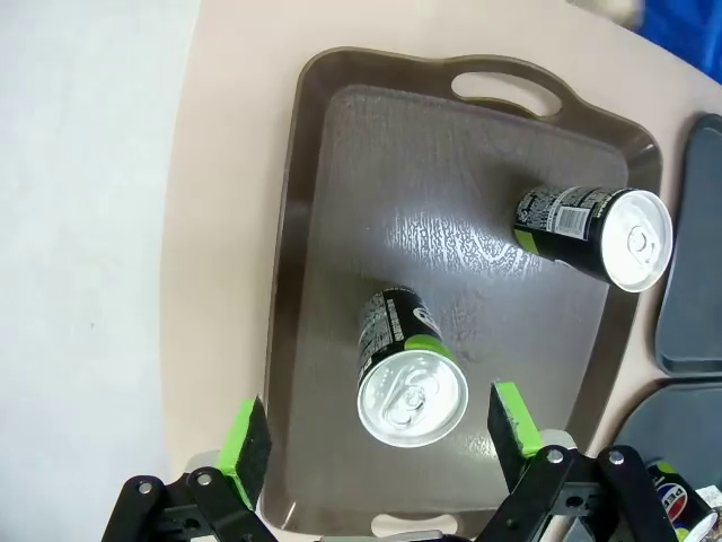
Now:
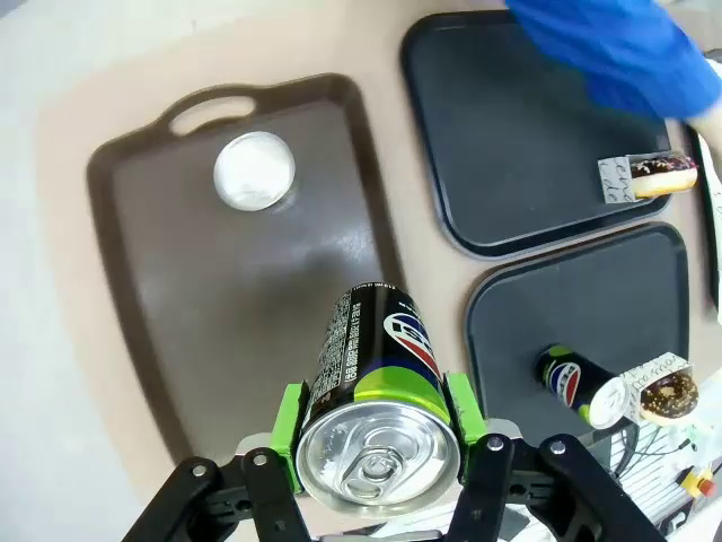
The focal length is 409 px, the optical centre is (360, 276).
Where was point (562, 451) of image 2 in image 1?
on the gripper
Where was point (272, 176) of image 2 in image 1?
[650, 258]
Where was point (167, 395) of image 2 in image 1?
[283, 409]
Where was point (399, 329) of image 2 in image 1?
moved
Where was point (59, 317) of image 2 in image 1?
[152, 252]
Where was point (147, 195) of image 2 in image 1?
[376, 149]
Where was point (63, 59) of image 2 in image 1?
out of view
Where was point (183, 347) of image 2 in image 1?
[337, 361]
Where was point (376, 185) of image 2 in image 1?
hidden
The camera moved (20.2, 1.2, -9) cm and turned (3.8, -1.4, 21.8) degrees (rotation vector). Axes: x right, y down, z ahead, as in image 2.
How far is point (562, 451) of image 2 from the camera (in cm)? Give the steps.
In image 1: it moves with the camera, so can't triangulate
Depth ≈ 9.5 cm
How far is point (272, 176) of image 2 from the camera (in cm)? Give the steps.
In image 1: (650, 258)
Lens distortion: too large to triangulate
Depth ≈ 26.3 cm
